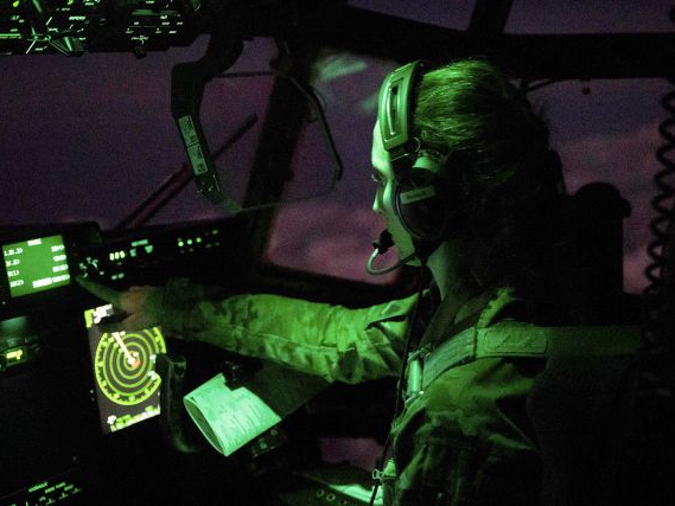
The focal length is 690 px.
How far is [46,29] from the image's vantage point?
44.7 inches

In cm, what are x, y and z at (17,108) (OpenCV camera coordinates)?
(-82, -37, 179)

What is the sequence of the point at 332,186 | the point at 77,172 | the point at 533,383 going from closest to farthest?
the point at 533,383, the point at 332,186, the point at 77,172

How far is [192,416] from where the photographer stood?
1.42 meters

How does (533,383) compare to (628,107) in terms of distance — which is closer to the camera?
(533,383)

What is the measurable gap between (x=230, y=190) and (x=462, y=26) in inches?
33.4

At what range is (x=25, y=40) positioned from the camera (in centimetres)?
117

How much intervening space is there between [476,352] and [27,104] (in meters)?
1.43

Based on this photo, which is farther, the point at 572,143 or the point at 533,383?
the point at 572,143

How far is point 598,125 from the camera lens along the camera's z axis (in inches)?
84.2

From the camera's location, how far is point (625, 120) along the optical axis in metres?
2.10

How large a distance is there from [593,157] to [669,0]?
49 cm

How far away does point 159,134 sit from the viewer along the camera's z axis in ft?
6.61

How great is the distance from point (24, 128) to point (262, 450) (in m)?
1.03

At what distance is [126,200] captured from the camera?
2.00 metres

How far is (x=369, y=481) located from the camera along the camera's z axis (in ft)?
5.03

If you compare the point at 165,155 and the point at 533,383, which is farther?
the point at 165,155

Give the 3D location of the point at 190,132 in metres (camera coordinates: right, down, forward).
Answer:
(-0.28, -0.23, 1.31)

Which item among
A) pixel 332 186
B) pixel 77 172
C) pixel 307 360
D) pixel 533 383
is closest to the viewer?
pixel 533 383

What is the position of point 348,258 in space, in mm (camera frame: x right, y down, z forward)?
(36, 20, 2322)

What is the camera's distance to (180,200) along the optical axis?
2.06 metres

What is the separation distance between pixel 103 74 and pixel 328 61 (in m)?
0.62

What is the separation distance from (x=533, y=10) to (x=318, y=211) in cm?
91
